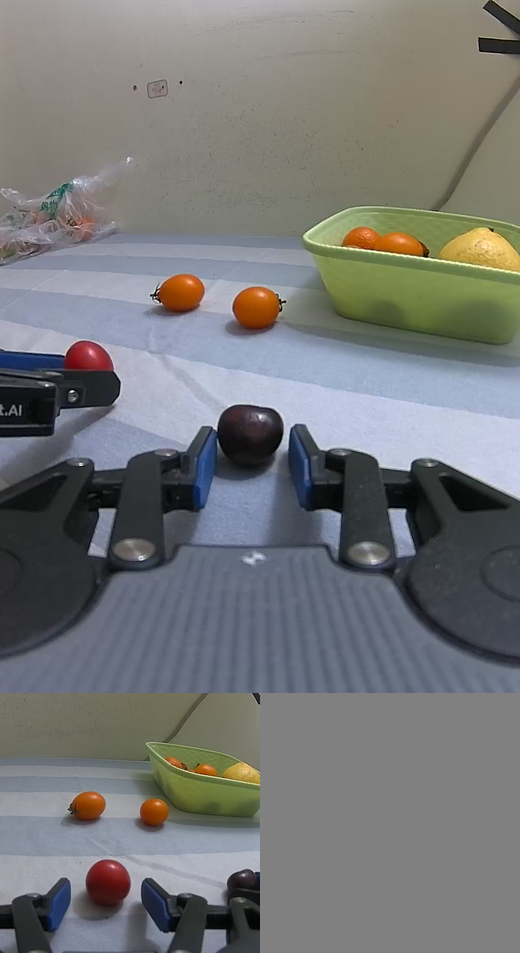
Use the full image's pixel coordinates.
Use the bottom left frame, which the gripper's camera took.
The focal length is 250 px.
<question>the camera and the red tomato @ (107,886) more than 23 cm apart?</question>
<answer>no</answer>
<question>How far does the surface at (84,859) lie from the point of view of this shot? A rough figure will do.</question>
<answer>20 cm</answer>
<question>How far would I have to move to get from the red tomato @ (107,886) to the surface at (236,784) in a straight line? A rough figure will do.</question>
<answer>20 cm</answer>
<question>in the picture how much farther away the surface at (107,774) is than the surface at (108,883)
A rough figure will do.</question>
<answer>24 cm</answer>
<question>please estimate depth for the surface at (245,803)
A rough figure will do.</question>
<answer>30 cm</answer>
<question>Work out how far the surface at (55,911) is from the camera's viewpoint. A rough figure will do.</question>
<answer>11 cm</answer>
